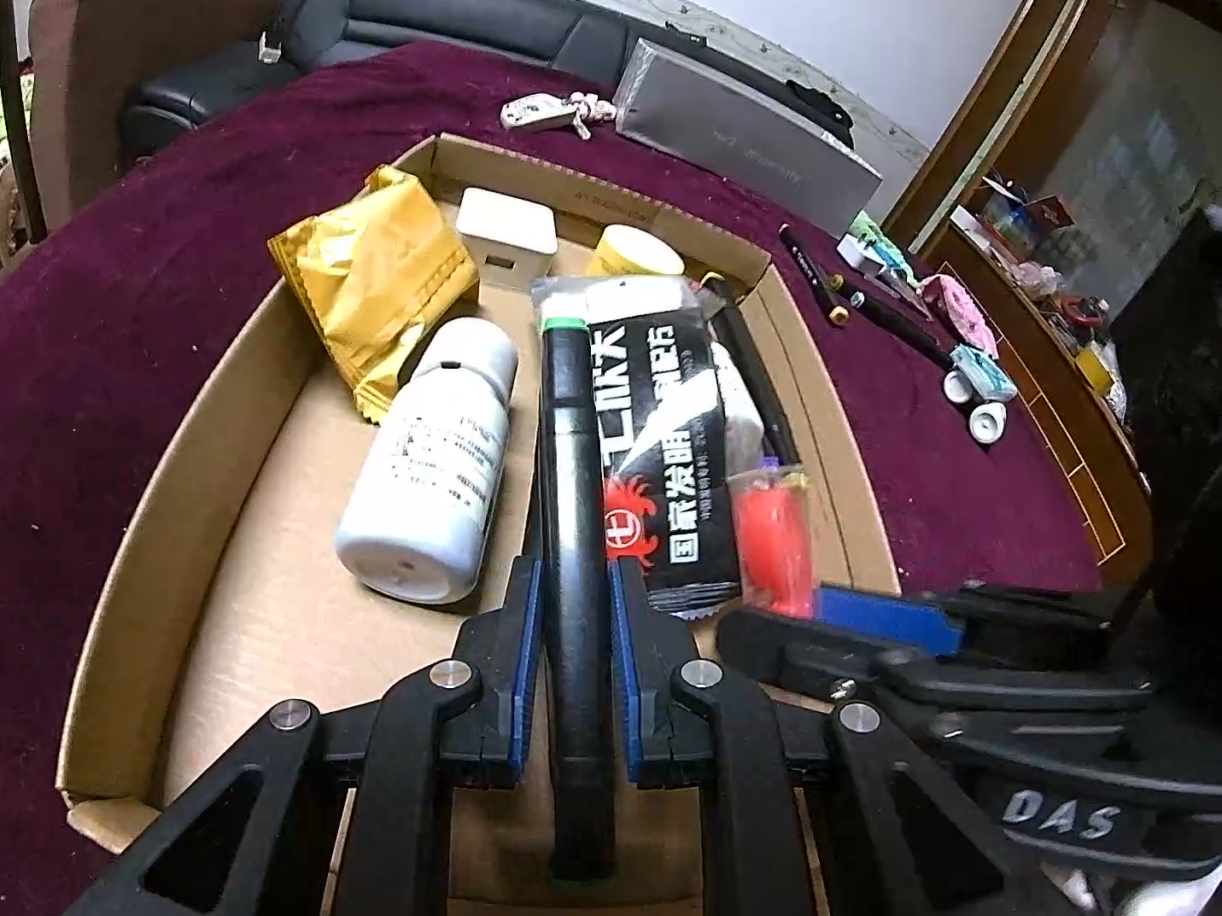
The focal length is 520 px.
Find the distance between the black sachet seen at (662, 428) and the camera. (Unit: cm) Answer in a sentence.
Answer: The estimated depth of the black sachet seen at (662, 428) from the camera is 13.5 centimetres.
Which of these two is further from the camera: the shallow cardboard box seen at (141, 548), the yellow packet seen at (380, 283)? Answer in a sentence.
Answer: Comparing the shallow cardboard box seen at (141, 548) with the yellow packet seen at (380, 283), the object at greater depth is the yellow packet.
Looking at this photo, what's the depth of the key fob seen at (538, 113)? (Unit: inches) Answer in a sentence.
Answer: The key fob seen at (538, 113) sits 14.6 inches from the camera.
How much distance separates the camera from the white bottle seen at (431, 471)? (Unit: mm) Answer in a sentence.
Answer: In this image, the depth of the white bottle seen at (431, 471) is roughly 109 millimetres.
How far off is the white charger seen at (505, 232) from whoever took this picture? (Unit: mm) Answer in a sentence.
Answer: In this image, the depth of the white charger seen at (505, 232) is roughly 203 millimetres.
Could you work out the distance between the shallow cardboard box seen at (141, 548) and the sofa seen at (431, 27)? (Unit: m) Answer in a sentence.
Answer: distance from the shallow cardboard box seen at (141, 548) to the sofa seen at (431, 27) is roughly 1.502 metres
